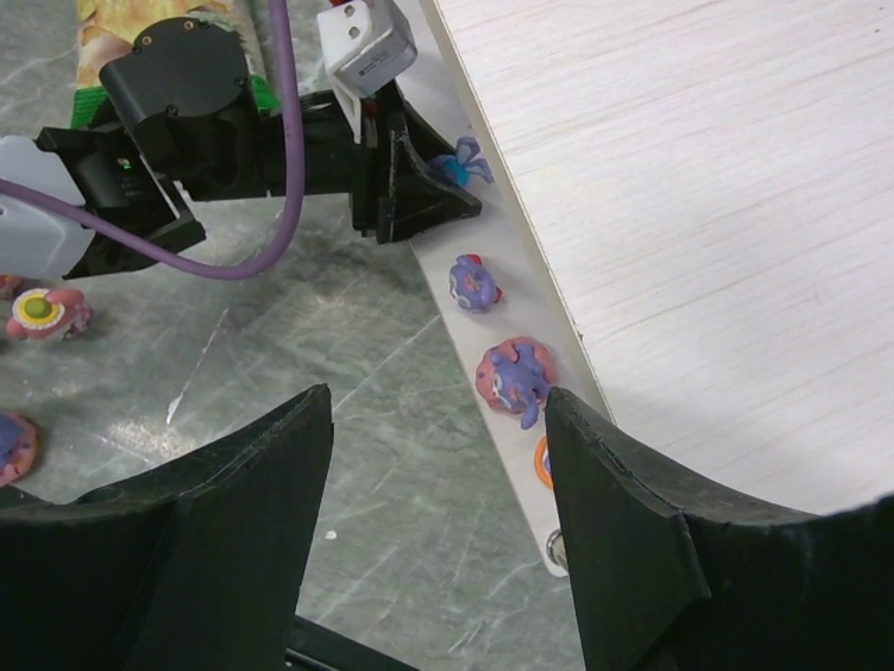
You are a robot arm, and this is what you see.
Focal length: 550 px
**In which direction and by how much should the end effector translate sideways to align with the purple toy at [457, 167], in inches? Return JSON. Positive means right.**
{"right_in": 0.1}

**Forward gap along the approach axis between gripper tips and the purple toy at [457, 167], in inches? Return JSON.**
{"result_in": 11.7}

